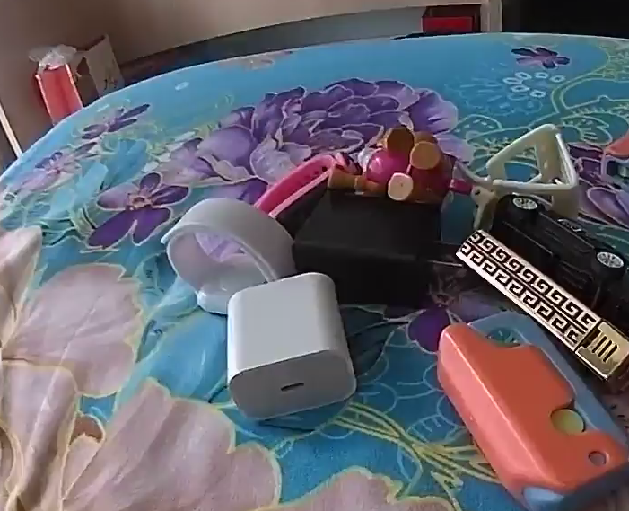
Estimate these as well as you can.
(1) Please determine how far apart the spot at (390,178) and the spot at (472,386) are.
Options: 162 mm | 51 mm | 91 mm | 288 mm
Solution: 91 mm
(2) Give the depth of the spot at (117,208) relative to the camera.
Options: 331 mm | 218 mm
Solution: 331 mm
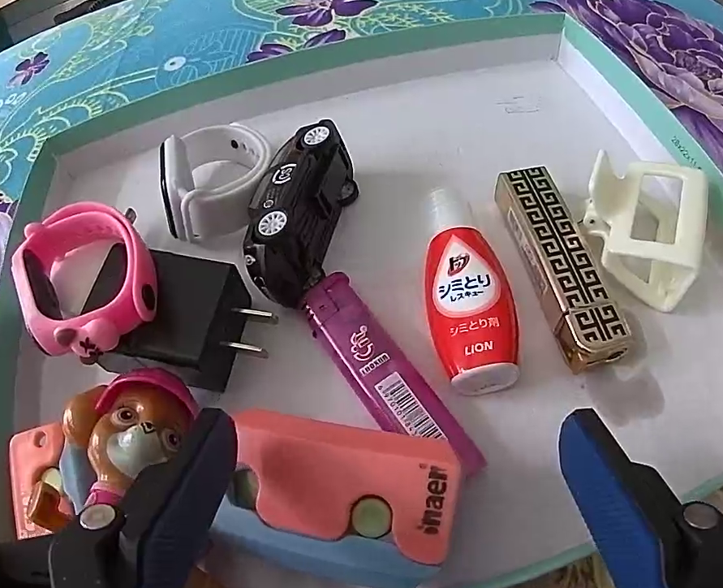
(3) Please determine how far apart the spot at (530,115) and the spot at (671,66) are.
Options: 121 mm | 28 mm | 46 mm | 74 mm
Solution: 121 mm
(4) Give the depth of the spot at (497,538) relative to the camera.
Options: 131 mm | 234 mm
Solution: 131 mm
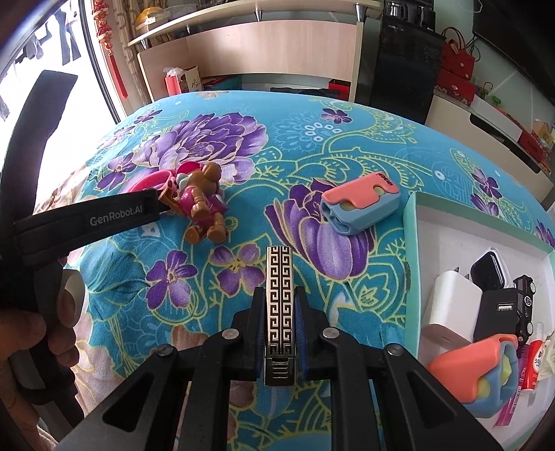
(5) Please determine how far apart the spot at (307,184) and the spot at (346,304) are.
Options: 53 mm | 25 mm | 113 mm
Solution: 113 mm
(6) Give the depth of the spot at (346,304) relative to the camera.
Options: 244 mm | 69 mm | 37 mm | 130 mm
Solution: 130 mm
